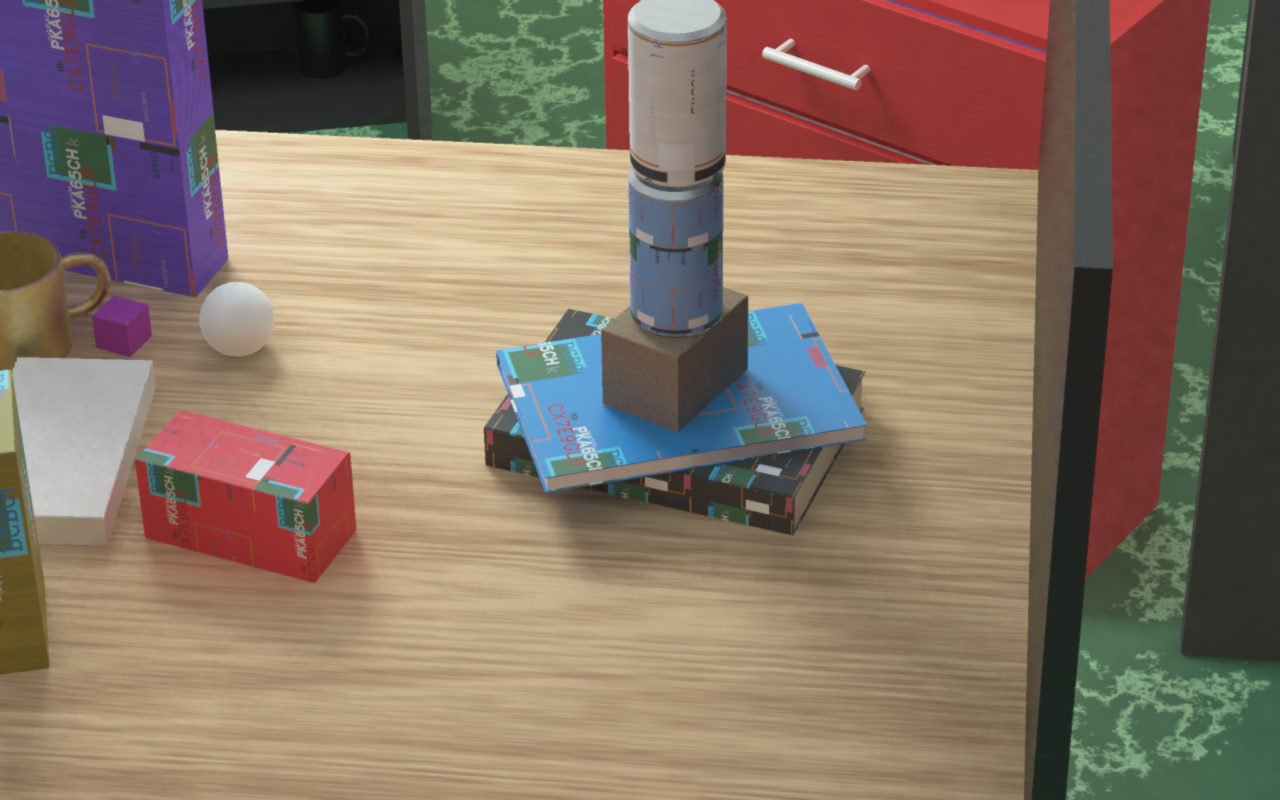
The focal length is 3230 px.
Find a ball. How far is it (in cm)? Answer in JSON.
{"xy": [237, 319], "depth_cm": 243.3}
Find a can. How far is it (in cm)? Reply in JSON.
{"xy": [677, 91], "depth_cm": 216.5}
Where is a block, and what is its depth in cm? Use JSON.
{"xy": [122, 326], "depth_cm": 245.5}
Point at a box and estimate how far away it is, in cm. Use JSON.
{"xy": [673, 366], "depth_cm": 227.2}
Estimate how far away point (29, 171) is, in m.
2.522
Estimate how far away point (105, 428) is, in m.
2.354
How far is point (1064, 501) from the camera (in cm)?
177.5
